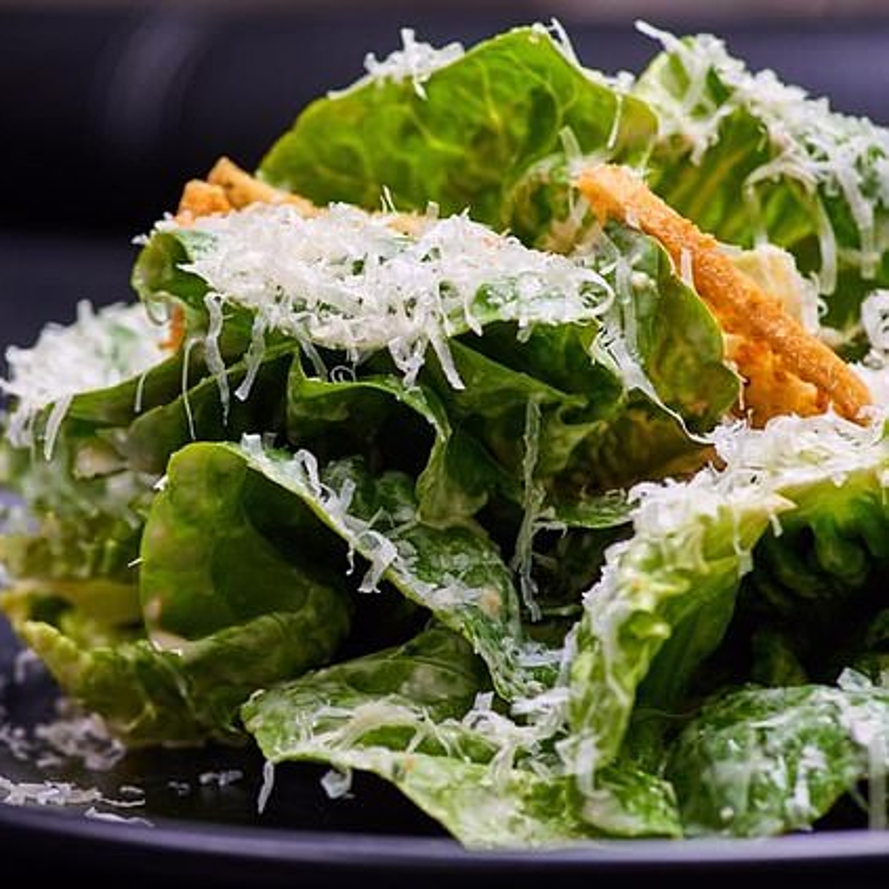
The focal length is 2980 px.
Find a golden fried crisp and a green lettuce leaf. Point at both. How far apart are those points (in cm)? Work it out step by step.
Golden fried crisp: pixel (736, 307), depth ≈ 40.6 cm
Green lettuce leaf: pixel (444, 749), depth ≈ 37.8 cm
Gap across the image ≈ 7.1 cm
Depth gap = 40.6 - 37.8 = 2.8 cm
Distance = sqrt(gap across the image^2 + depth gap^2) = sqrt(7.1^2 + 2.8^2) = 7.6 cm
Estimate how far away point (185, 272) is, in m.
0.408
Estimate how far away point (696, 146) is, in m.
0.437
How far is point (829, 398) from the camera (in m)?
0.400
